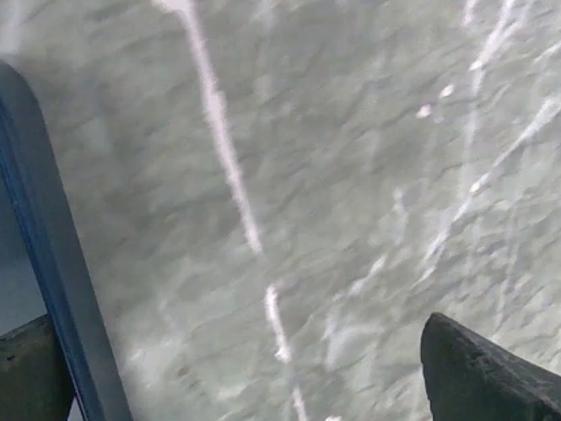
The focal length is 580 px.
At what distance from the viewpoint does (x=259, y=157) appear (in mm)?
191

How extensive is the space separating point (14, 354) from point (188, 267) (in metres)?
0.09

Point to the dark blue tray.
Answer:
[41, 194]

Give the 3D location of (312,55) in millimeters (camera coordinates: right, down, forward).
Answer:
(10, -49, 188)

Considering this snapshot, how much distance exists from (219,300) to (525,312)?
12.6 centimetres

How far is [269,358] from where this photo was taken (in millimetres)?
207

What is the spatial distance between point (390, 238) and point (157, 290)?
0.08 meters

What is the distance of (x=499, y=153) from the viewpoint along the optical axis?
0.21 meters

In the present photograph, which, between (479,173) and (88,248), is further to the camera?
(479,173)

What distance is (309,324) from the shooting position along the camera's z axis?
0.21 meters

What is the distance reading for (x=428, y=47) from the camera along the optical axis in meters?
0.20

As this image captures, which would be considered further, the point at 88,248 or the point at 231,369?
the point at 231,369

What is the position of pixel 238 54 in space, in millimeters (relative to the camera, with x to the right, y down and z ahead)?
(-13, -47, 182)

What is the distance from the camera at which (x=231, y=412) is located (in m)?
0.21

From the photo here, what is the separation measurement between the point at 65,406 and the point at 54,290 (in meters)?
0.03

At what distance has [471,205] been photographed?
0.707ft

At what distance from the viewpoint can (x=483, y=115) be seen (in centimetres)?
20.9

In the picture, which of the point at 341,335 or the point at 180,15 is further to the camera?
the point at 341,335
